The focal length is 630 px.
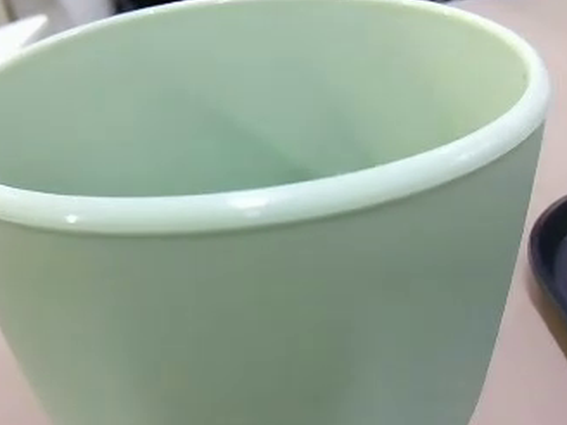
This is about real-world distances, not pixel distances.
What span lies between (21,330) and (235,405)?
0.083 ft

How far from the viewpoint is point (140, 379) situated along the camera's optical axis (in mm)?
62

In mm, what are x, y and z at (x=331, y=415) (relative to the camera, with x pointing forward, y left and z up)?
(67, -5, -22)

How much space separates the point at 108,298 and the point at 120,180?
6.1 cm

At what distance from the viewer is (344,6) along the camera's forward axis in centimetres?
10.9

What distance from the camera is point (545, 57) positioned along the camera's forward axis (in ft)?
1.667

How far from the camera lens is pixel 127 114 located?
11.0cm

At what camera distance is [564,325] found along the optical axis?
0.851 feet

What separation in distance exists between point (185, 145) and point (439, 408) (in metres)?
0.069

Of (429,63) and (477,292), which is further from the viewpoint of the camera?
(429,63)

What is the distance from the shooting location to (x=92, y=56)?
10.3cm

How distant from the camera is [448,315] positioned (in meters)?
0.066

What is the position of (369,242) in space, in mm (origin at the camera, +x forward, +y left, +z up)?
(55, -7, -3)

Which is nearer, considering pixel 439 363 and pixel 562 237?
pixel 439 363

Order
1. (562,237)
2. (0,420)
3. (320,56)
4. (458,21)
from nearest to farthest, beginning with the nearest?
(458,21) → (320,56) → (0,420) → (562,237)

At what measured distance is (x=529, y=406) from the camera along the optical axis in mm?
229

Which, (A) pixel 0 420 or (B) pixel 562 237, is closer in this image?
(A) pixel 0 420

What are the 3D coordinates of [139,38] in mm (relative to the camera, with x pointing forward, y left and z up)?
(108, 25, 31)

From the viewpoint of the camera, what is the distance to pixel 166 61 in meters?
0.112

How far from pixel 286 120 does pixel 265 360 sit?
6.9 centimetres

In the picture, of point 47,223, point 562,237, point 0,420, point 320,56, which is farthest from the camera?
point 562,237

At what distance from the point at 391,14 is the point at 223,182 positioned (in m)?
0.046
